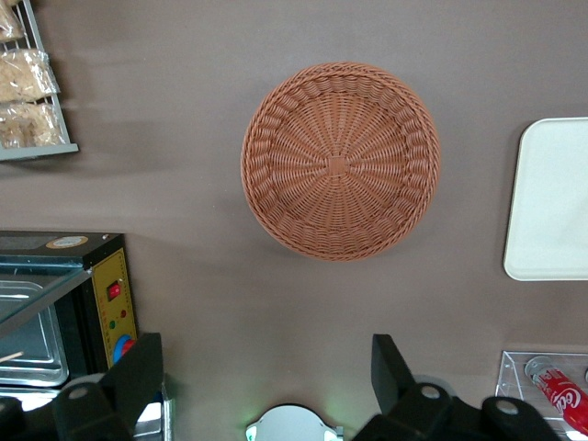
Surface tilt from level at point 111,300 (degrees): 89
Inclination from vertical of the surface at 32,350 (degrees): 87
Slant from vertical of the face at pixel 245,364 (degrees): 90
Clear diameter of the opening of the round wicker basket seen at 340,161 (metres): 0.274
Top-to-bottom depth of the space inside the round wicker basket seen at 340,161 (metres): 0.046
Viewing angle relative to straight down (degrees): 16
